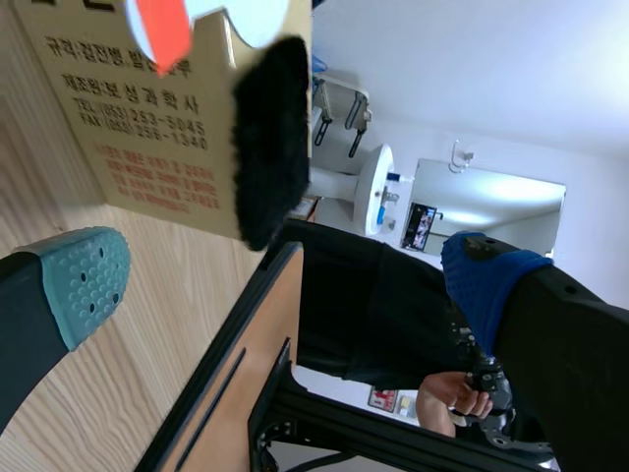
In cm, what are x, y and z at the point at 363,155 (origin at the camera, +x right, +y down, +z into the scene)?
(29.2, -53.6, 265.3)

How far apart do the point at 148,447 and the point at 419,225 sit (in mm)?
2694

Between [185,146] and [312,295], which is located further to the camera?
[312,295]

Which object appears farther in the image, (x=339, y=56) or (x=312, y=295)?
(x=339, y=56)

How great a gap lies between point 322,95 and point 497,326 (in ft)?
7.648

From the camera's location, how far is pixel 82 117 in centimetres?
19.0

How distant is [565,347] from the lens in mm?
71

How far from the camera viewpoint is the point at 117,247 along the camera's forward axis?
103 millimetres

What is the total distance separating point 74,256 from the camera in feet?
0.290

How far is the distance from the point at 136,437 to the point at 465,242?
1.169 feet

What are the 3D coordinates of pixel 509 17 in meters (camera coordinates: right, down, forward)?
(0.683, -0.784, 1.374)

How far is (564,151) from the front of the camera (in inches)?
91.79

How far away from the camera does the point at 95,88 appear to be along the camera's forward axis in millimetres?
174

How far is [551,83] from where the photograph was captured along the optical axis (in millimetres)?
1691

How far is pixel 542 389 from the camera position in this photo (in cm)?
7.7

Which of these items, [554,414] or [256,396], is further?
[256,396]

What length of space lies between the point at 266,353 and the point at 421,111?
2.045 m
